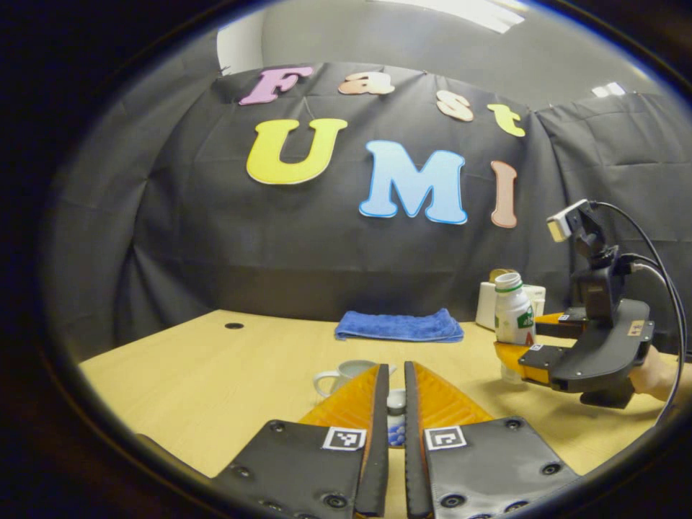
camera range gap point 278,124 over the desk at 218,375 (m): 0.413
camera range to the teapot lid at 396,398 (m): 0.091
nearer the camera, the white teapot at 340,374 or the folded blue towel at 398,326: white teapot
